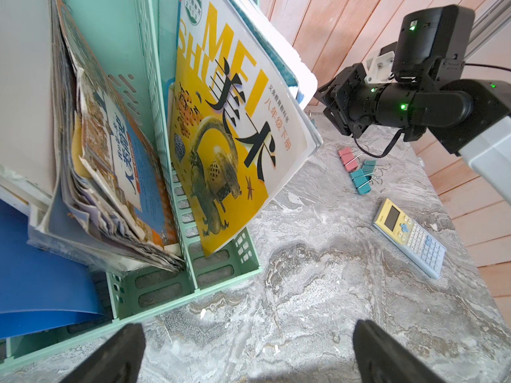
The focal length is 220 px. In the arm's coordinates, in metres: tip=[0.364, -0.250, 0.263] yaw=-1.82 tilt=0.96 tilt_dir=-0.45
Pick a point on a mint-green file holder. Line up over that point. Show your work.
Mint-green file holder: at (218, 271)
Spot straight below the gripper: (199, 325)
Error right in the picture ≈ 0.021 m
Error up in the picture ≈ 0.068 m
Picture right, in the arm's axes = (cos(yaw), sin(yaw)) = (cos(-1.82), sin(-1.82)) = (-0.247, -0.969)
Picture up, in the arm's axes = (-sin(yaw), cos(yaw)) = (0.969, -0.247)
Move = error right · picture right + error up · picture up = 0.021 · (-0.247, -0.969) + 0.068 · (0.969, -0.247) = (0.061, -0.037) m
Goal = tip + move = (0.364, -0.250) + (0.061, -0.037) = (0.425, -0.287) m
Length of the move = √(0.061² + (-0.037)²) = 0.071 m
Lined up before moving (within 0.02 m)? 0.071 ≥ 0.02, so no
